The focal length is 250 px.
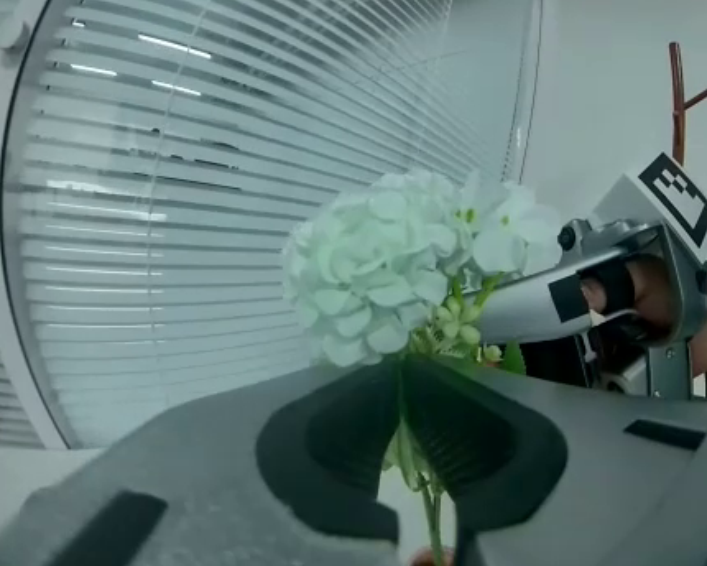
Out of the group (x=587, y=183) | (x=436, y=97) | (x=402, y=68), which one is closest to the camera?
(x=402, y=68)

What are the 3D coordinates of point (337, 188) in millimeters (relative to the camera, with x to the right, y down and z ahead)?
(-25, -134, 341)

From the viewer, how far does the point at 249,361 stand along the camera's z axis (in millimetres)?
358

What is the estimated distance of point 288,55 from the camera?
225 mm

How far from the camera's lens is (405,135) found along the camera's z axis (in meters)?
0.373

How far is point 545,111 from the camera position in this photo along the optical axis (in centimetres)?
56.9

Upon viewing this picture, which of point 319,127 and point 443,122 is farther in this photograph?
point 443,122

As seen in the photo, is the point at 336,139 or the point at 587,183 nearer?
the point at 336,139

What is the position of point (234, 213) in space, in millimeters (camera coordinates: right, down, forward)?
(-141, -77, 277)

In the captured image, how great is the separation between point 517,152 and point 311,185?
77.6cm

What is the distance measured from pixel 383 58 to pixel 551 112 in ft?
2.408

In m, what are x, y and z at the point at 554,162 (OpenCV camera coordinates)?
(0.670, -0.387, 0.593)

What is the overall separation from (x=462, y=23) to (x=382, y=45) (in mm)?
292

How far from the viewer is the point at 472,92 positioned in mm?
441

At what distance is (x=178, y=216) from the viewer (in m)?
0.243

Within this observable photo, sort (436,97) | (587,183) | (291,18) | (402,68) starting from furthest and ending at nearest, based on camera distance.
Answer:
(587,183) > (436,97) > (402,68) > (291,18)

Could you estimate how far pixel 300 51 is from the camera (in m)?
0.229

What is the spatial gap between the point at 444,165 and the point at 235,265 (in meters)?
0.441

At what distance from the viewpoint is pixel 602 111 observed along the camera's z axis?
43.2cm

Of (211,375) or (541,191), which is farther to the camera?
(541,191)

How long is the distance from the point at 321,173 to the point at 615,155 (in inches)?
35.61

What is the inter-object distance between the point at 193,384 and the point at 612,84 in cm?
131.8

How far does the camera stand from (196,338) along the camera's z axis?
0.303 m
